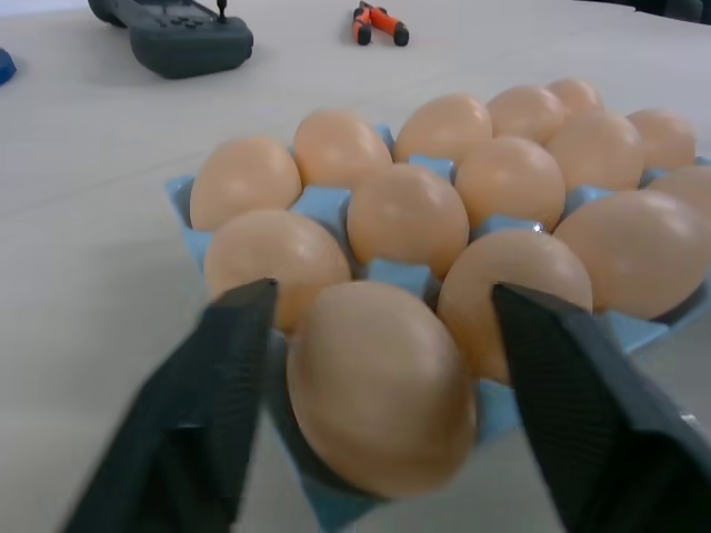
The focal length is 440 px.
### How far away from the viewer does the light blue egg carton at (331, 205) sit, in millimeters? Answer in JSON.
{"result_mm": 151}

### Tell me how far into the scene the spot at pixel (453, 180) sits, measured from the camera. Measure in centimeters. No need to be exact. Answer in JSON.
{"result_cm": 17}

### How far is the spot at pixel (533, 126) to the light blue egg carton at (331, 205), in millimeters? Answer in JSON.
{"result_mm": 109}

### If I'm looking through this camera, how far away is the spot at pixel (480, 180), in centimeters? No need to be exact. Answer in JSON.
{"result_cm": 16}

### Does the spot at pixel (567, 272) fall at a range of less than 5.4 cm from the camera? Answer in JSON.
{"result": false}

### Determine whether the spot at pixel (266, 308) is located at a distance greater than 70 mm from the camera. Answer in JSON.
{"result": true}

